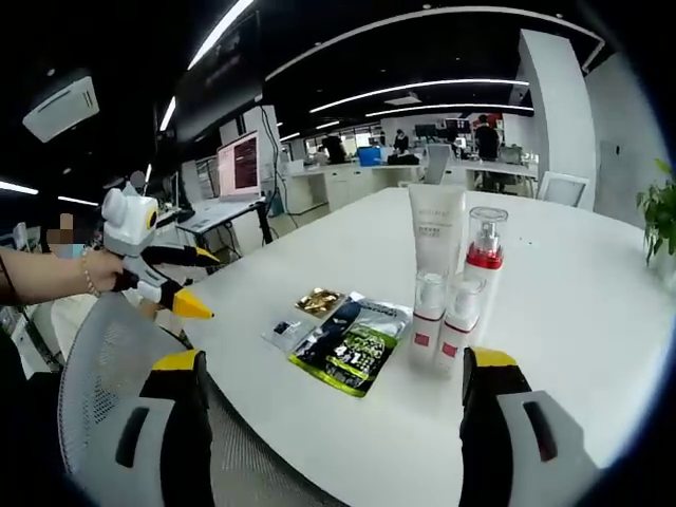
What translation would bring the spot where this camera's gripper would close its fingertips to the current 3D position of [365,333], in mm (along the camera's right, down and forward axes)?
(30, 51, 158)

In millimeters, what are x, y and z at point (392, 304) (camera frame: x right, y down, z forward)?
(90, 79, 336)

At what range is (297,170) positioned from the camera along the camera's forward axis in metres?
3.655

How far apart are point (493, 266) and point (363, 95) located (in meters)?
5.198

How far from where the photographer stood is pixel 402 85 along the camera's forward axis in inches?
139.38

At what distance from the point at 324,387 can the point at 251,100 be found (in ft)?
2.214

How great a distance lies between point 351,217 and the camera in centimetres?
80.4

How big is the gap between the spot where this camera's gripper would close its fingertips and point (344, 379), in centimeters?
13.3

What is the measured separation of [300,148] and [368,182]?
3125 mm

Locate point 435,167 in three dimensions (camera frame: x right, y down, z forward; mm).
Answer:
(988, -853, 1917)

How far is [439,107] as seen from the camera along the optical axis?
4304 mm

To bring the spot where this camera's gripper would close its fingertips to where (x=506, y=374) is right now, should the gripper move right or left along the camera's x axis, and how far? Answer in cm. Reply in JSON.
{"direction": "right", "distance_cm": 6.0}

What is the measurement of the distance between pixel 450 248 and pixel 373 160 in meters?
2.849

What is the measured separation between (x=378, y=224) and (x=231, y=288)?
1.514 ft

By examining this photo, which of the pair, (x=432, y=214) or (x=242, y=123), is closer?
(x=432, y=214)

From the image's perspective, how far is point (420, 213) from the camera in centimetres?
21.2

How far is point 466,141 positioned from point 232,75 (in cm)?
502.3

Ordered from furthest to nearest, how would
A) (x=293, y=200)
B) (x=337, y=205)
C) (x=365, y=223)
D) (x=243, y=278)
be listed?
(x=293, y=200) → (x=337, y=205) → (x=365, y=223) → (x=243, y=278)

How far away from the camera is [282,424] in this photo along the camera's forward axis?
0.181 m

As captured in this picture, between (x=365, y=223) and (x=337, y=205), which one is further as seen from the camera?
(x=337, y=205)

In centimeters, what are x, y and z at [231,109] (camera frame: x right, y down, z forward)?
(-31.8, -44.8, 52.9)

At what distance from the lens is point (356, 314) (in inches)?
12.88

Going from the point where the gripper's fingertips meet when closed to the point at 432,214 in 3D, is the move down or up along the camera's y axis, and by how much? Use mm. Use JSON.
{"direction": "up", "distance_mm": 94}

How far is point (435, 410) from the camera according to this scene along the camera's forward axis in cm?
16.7

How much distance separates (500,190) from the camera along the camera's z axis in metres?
2.560

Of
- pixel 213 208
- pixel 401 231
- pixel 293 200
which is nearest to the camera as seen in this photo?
pixel 401 231

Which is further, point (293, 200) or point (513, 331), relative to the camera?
point (293, 200)
